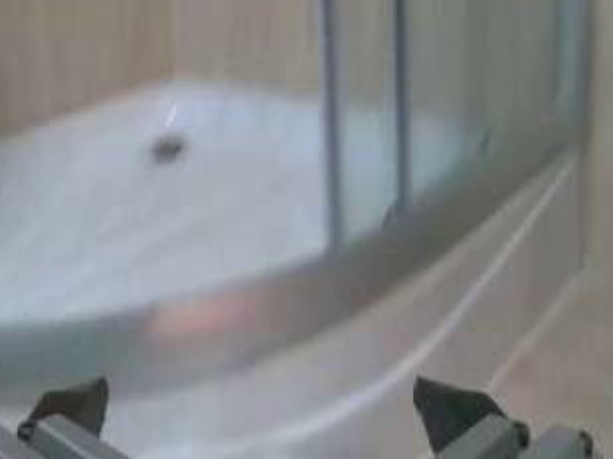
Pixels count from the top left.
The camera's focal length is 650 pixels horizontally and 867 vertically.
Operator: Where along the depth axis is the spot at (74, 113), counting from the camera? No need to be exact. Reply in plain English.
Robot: It's roughly 1249 millimetres from the lens.
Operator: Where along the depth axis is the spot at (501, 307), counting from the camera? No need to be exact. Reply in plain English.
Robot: It's roughly 773 millimetres from the lens.
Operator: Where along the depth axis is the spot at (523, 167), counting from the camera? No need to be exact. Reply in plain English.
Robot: It's roughly 794 millimetres from the lens.
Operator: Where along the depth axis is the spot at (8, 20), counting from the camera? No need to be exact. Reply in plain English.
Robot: It's roughly 1117 millimetres from the lens.
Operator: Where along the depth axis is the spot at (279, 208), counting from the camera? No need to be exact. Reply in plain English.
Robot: It's roughly 961 millimetres from the lens.
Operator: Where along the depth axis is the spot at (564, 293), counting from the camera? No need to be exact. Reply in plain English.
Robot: It's roughly 887 millimetres from the lens.
